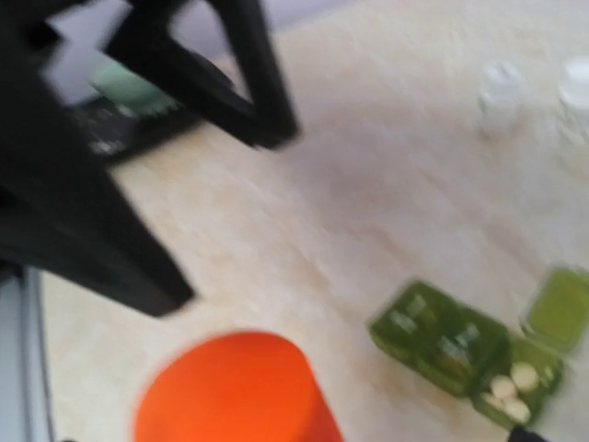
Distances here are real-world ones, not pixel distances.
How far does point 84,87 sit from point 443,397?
2.011 feet

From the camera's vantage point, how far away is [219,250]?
33.1 centimetres

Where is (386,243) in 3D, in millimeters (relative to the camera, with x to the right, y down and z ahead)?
(61, 14, 295)

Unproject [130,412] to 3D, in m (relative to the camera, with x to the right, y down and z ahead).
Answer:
(-0.091, 0.109, 0.248)

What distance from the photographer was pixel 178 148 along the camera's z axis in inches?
18.31

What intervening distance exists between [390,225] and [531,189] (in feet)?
0.327

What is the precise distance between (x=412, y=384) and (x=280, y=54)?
47.3cm

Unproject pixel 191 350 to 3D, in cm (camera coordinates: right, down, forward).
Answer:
(-2.9, 3.8, 13.3)

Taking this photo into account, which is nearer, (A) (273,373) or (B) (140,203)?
(A) (273,373)

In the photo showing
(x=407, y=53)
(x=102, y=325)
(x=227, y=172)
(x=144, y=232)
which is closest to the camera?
(x=144, y=232)

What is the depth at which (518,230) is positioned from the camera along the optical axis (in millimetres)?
273

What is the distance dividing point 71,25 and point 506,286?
0.602 metres

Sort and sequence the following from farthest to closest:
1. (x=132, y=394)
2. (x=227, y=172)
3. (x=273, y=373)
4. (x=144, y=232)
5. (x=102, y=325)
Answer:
(x=227, y=172) > (x=102, y=325) > (x=132, y=394) > (x=273, y=373) > (x=144, y=232)

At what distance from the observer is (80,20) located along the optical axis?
0.569 m

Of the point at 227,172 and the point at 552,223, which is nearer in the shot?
the point at 552,223

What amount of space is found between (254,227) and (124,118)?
0.299 meters

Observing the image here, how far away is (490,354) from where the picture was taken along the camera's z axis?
0.196m

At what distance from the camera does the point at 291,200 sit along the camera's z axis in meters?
0.353

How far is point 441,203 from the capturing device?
30.8 centimetres

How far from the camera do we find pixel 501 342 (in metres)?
0.199

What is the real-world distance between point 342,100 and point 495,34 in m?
0.206

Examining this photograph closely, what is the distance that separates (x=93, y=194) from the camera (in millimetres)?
83

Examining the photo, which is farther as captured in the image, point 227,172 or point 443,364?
point 227,172
